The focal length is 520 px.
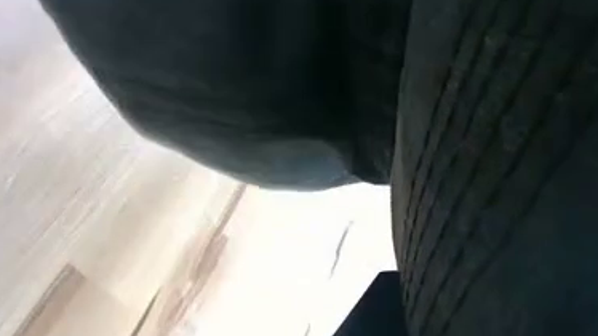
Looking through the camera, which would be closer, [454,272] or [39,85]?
[454,272]

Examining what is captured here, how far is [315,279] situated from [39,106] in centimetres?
20.1

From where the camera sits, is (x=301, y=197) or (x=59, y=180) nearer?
(x=59, y=180)

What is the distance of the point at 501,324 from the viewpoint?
2.40 inches

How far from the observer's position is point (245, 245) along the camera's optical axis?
0.30 metres

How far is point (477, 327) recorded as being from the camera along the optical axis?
0.211 feet

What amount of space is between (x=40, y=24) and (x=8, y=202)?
7.1cm

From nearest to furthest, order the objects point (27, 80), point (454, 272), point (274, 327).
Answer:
point (454, 272) → point (27, 80) → point (274, 327)

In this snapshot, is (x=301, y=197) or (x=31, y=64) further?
(x=301, y=197)

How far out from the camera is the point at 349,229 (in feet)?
1.31

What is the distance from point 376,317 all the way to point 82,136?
183mm

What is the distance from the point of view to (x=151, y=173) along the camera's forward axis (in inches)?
10.06

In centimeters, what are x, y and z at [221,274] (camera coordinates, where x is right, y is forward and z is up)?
(-4.0, 28.3, -5.7)

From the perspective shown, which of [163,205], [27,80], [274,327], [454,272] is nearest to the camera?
[454,272]

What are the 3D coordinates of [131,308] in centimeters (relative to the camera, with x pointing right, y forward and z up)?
(-7.2, 23.6, -6.2)

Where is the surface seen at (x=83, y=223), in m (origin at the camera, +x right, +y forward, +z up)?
(-0.086, 0.224, -0.023)

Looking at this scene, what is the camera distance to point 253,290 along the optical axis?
0.30m

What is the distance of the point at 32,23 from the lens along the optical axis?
8.65 inches

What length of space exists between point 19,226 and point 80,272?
2.9cm

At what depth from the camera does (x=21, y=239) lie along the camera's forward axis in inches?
8.02

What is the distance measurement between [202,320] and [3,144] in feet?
0.40

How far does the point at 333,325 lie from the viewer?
363 mm

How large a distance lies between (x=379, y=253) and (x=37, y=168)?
0.939ft
